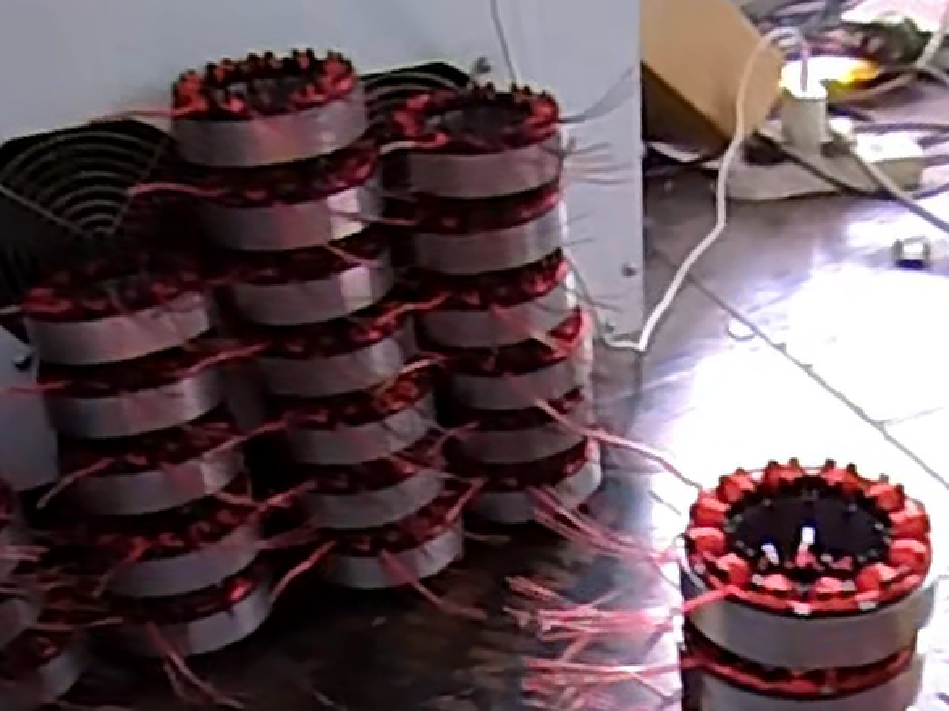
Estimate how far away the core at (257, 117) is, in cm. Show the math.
Opposite edges: (170, 122), (364, 97)
Real size: about 9.1 cm
Apparent size = sqrt((364 - 170)^2 + (122 - 97)^2) = 196 px
Focal length: about 1280 px
Distance = focal length * real size / apparent size = 1280 * 9.1 / 196 = 59.4 cm
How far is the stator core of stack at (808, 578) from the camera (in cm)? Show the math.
Opposite edges: (682, 564), (934, 564)
Real size: about 9.0 cm
Apparent size = 934 - 682 = 252 px
Distance = focal length * real size / apparent size = 1280 * 9.0 / 252 = 45.7 cm
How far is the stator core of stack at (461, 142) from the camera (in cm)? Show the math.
Opposite edges: (380, 154), (562, 132)
Real size: about 9.1 cm
Apparent size = sqrt((562 - 380)^2 + (154 - 132)^2) = 183 px
Distance = focal length * real size / apparent size = 1280 * 9.1 / 183 = 63.7 cm
